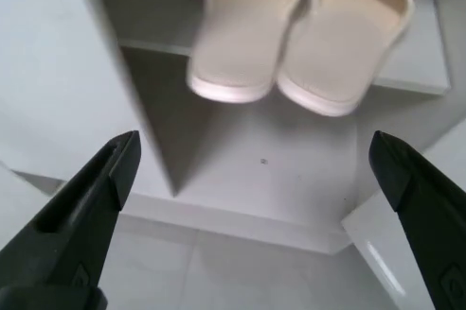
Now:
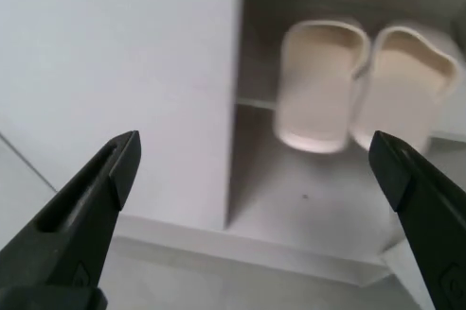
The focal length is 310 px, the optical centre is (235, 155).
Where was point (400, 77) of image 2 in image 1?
[346, 16]
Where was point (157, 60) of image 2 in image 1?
out of view
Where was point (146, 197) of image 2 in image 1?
[80, 160]
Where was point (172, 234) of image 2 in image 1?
[133, 202]
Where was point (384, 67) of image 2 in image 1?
[329, 4]
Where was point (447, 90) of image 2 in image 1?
[397, 28]
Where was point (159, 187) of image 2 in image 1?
[86, 149]
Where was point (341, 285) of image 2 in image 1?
[308, 254]
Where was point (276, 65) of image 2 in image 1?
[207, 7]
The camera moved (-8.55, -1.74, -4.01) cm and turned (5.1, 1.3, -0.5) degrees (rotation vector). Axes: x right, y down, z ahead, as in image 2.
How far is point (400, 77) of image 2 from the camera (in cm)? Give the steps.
Match in image 1: (346, 16)
Lens distortion: small
With the camera's turn undone = (346, 16) rotated by (-5.1, -1.3, 0.5) degrees = (336, 50)
Disparity in x = 336 − 400 = -64 px
Pixels from centre = 336 − 235 = 101 px
Depth = (focal length × move right − pixels from centre × move ahead) / disparity = (310 × (-8.55) − 101 × (-4.01)) / (-64) = (-2650.5 − (-405.01)) / (-64) = -2245.49 / (-64) = 35.1 cm
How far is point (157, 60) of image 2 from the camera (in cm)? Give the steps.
Match in image 1: out of view, so can't triangulate
Depth by eye ≈ 22.3 cm
